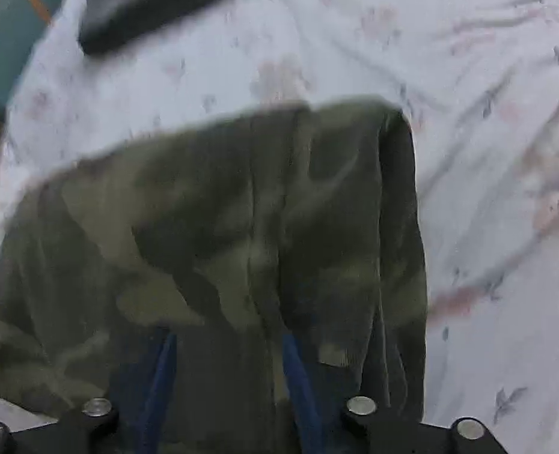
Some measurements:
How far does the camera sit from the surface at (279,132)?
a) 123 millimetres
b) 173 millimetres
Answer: b) 173 millimetres
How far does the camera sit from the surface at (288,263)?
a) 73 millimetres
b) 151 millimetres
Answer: b) 151 millimetres
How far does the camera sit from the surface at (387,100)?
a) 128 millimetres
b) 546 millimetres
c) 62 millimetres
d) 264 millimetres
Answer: d) 264 millimetres
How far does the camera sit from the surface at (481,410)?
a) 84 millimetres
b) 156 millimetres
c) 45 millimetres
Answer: b) 156 millimetres
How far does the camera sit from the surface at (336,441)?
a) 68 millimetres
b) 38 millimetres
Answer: a) 68 millimetres
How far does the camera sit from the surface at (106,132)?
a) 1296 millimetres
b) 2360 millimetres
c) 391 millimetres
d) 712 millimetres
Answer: c) 391 millimetres
